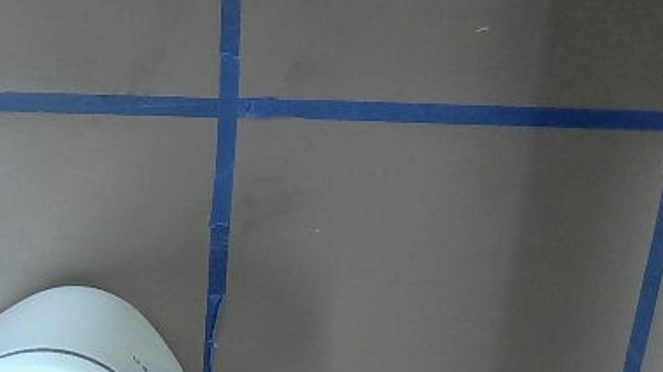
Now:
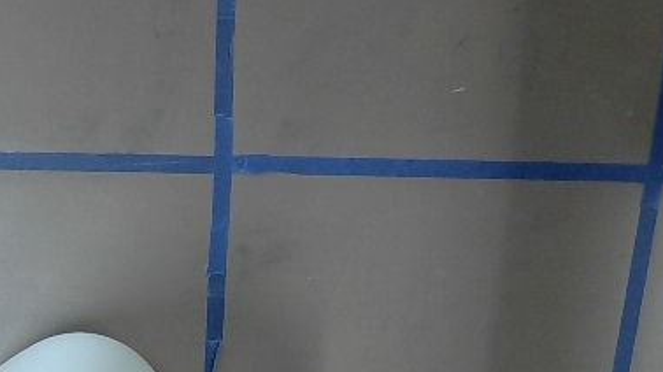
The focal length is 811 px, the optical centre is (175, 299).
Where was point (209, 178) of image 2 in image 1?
[213, 122]
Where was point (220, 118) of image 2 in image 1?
[225, 57]
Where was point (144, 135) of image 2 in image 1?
[144, 76]
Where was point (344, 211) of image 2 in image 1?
[356, 159]
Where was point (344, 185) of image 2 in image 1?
[357, 131]
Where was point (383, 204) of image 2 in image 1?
[397, 152]
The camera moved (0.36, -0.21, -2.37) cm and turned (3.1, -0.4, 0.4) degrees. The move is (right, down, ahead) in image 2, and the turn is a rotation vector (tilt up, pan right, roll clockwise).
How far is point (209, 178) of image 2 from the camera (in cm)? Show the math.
In image 1: (213, 122)
Lens distortion: small
With the camera's turn undone = (213, 122) rotated by (-3.1, 0.4, -0.4) degrees = (217, 167)
Shift in y = 167 - 178 = -11 px
Pixels from centre = 167 - 299 = -132 px
Depth = (focal length × move down - pixels from centre × move ahead) / shift = (811 × (-0.21) - (-132) × (-2.37)) / (-11) = (-170.31 - 312.84) / (-11) = -483.15 / (-11) = 43.9 cm
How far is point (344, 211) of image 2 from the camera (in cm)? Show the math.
In image 1: (356, 159)
Lens distortion: small
With the camera's turn undone = (356, 159) rotated by (-3.1, 0.4, -0.4) degrees = (360, 202)
Shift in x = 360 - 344 = 16 px
Pixels from centre = 360 - 175 = 185 px
Depth = (focal length × move right - pixels from centre × move ahead) / shift = (811 × 0.36 - 185 × (-2.37)) / 16 = (291.96 - (-438.45)) / 16 = 730.41 / 16 = 45.7 cm
